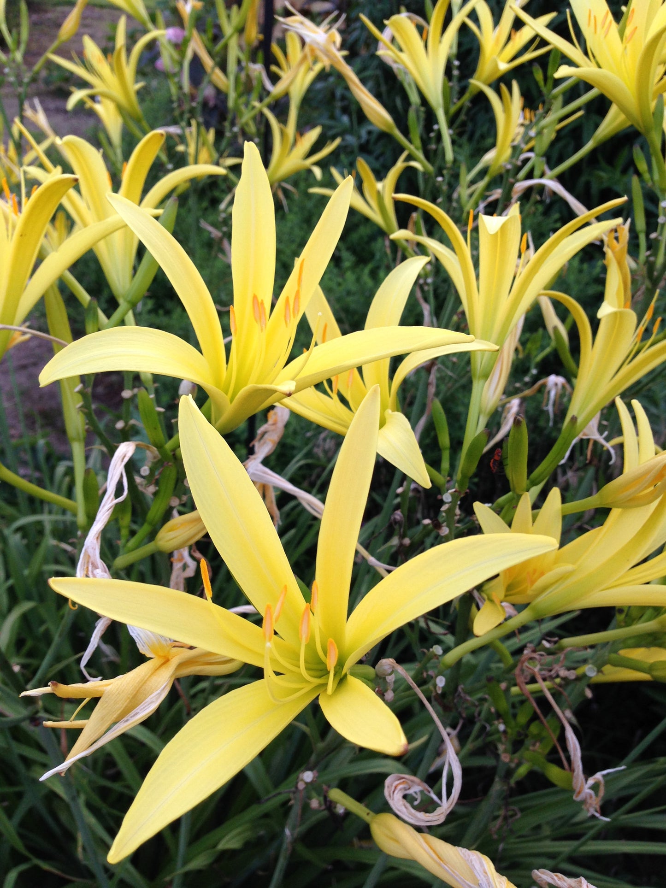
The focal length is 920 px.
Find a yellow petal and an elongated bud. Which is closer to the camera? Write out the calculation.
Yellow petal: pixel (344, 516), depth ≈ 23.0 cm
Elongated bud: pixel (518, 456), depth ≈ 26.7 cm
Depths: 23.0 < 26.7
Closer to the camera: yellow petal
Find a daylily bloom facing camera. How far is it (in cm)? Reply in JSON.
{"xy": [289, 617], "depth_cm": 24.1}
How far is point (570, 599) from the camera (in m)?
0.256
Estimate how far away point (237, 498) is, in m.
0.231
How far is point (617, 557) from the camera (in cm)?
25.7
